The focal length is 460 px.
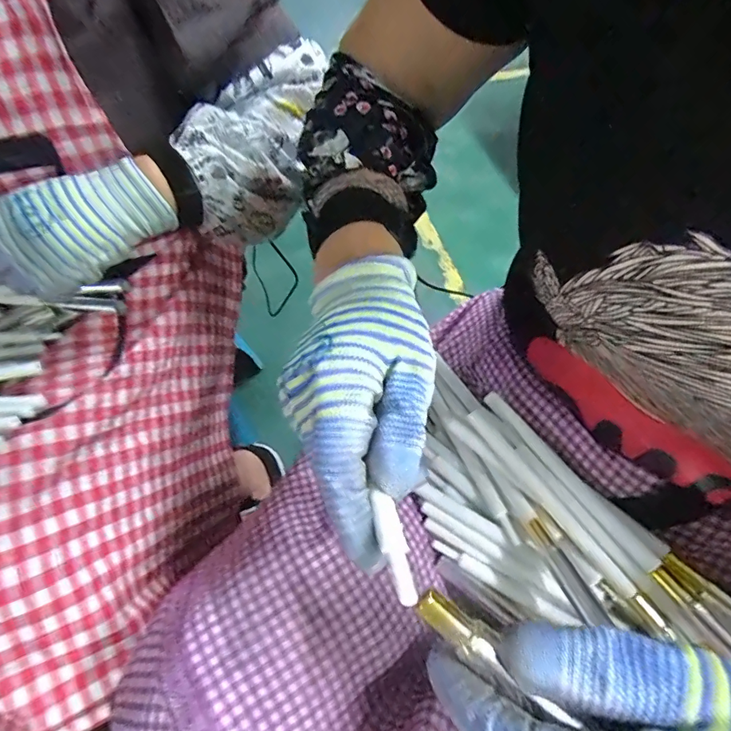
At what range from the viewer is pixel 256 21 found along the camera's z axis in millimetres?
397

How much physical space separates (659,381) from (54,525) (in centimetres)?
41.1

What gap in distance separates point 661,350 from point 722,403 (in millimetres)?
29

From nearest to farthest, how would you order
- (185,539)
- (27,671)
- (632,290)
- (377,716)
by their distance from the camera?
(632,290)
(377,716)
(27,671)
(185,539)

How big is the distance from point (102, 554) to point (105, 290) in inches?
9.15

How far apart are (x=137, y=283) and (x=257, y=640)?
354mm

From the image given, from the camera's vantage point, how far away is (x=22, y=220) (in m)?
0.34

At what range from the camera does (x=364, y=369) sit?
0.20 metres

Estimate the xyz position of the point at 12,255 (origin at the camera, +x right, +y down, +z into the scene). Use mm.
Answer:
(-266, -83, 346)

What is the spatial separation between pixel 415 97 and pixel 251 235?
208 mm

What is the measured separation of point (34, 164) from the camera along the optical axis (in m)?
0.38

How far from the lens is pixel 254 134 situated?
0.40 metres

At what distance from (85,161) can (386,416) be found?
1.242 feet

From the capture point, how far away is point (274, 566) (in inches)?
10.55

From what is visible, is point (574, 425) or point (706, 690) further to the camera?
point (574, 425)

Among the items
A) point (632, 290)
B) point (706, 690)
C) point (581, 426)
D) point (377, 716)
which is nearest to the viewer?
point (706, 690)

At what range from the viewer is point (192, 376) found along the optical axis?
488mm

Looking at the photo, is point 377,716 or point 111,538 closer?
point 377,716

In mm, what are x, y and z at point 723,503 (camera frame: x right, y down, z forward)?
(200, 77, 257)

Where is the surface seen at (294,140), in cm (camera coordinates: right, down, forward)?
(-6.4, -20.3, 41.6)

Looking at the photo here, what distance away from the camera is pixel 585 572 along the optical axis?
0.28 m

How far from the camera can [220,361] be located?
21.17 inches

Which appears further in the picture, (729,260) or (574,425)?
(574,425)
